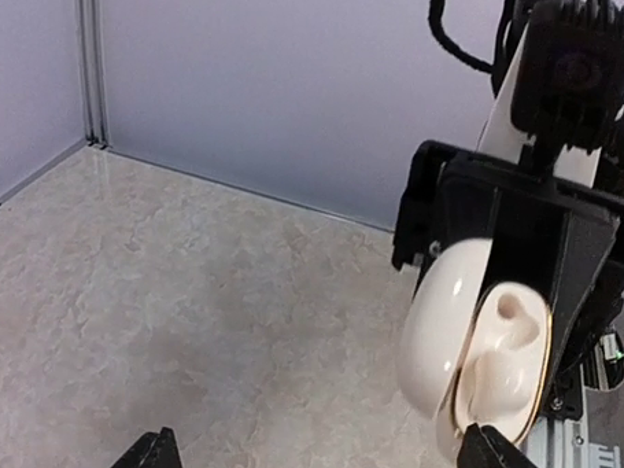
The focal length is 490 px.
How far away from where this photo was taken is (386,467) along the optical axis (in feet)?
1.261

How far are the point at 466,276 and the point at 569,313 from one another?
0.151 feet

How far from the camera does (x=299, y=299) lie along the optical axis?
53.7cm

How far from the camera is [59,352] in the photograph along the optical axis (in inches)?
17.06

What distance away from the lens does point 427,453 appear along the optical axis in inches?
15.64

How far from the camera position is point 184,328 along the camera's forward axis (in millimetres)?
484

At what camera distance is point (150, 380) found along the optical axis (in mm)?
428

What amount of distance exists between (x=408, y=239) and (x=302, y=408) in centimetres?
27.8

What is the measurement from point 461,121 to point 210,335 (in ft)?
1.359

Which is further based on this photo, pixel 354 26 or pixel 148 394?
pixel 354 26

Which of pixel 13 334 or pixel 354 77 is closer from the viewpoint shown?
pixel 13 334

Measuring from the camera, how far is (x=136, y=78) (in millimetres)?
741

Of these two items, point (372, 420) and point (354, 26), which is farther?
point (354, 26)

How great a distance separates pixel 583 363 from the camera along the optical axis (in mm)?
484

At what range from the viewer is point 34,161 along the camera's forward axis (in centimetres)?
69.7

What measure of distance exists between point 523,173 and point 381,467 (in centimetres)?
30.6

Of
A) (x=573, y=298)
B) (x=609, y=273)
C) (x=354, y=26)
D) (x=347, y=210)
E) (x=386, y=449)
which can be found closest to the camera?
(x=573, y=298)

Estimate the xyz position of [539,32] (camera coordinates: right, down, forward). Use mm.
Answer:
(65, -57, 120)

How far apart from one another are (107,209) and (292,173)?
11.16 inches

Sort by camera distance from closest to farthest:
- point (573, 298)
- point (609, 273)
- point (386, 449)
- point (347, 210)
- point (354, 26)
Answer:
1. point (573, 298)
2. point (609, 273)
3. point (386, 449)
4. point (354, 26)
5. point (347, 210)

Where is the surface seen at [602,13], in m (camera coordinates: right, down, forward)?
(0.082, -0.061, 0.109)

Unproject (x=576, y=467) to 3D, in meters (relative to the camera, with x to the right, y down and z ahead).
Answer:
(0.254, 0.227, 0.383)

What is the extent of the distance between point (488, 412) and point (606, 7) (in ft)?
0.372
